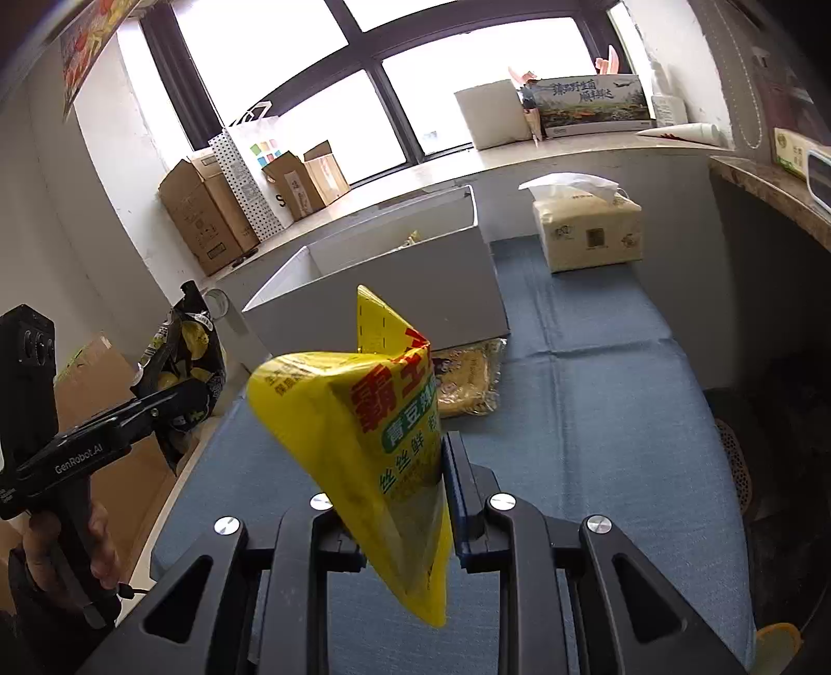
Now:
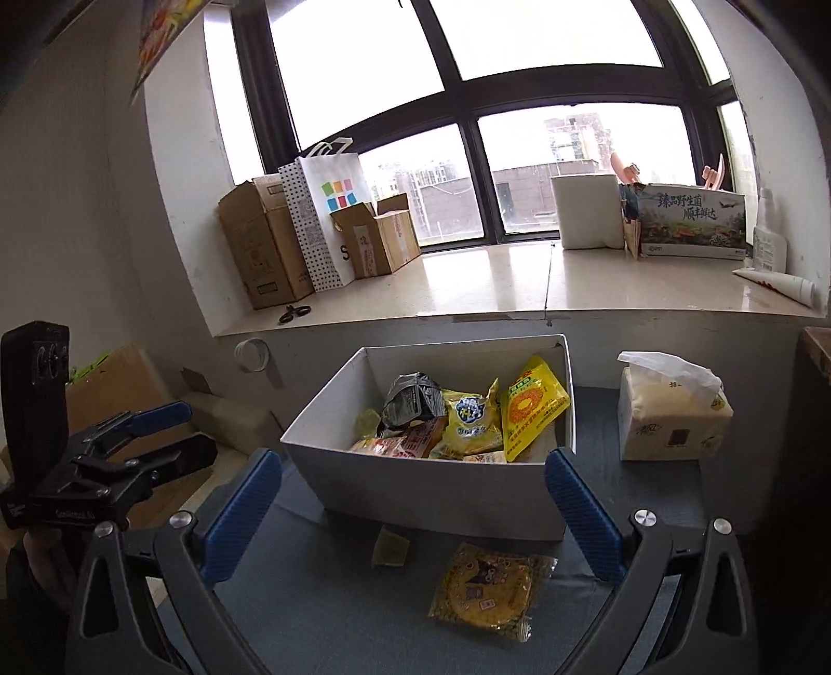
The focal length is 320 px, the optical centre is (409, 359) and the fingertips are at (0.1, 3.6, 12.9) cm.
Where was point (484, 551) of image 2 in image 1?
[437, 352]
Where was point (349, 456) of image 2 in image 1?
[295, 293]
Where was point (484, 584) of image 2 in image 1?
[442, 374]
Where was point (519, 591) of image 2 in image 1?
[476, 370]
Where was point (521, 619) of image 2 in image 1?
[486, 393]
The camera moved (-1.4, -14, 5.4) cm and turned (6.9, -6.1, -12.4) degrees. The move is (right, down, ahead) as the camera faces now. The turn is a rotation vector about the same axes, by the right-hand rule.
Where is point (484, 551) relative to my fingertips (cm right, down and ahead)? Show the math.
Match in image 1: (437, 352)
Lens distortion: too large to triangulate
Depth by eye: about 25.7 cm
Right of the camera: about 7.1 cm
Down from the camera: about 18.1 cm
From the fingertips = (right, down, depth) - fingertips = (7.1, 18.1, 25.7) - (0.1, 3.6, 12.9) = (7.0, 14.5, 12.8) cm
Between the fingers? no
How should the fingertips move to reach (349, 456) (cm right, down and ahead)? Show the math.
Match in image 1: (295, 293)
Lens distortion: too large to triangulate
Depth by eye: about 27.7 cm
Right of the camera: about -5.4 cm
Down from the camera: about 8.7 cm
From the fingertips = (right, down, depth) - fingertips = (-5.4, 8.7, 27.7) - (0.1, 3.6, 12.9) = (-5.5, 5.1, 14.8) cm
Between the fingers? no
